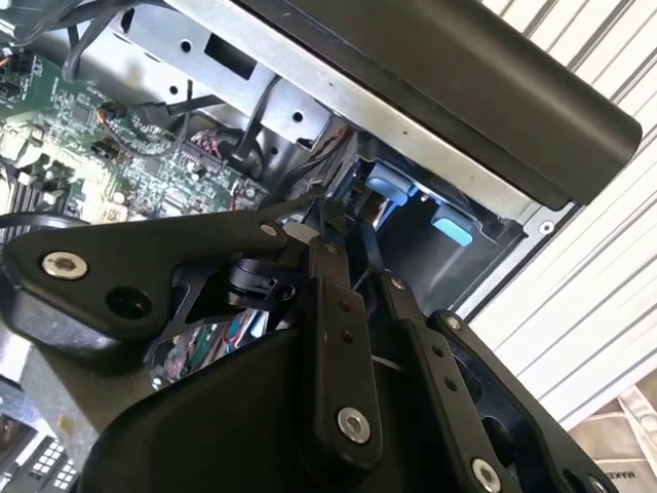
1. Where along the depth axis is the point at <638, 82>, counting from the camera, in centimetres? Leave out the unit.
26.8
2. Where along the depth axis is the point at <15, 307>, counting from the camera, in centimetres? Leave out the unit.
6.2
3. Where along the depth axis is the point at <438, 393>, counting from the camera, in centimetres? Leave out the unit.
7.7
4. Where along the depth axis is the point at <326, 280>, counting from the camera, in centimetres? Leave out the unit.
9.7
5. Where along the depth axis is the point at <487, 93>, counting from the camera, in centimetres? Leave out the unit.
12.5
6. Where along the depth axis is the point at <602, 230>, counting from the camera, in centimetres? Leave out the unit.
31.6
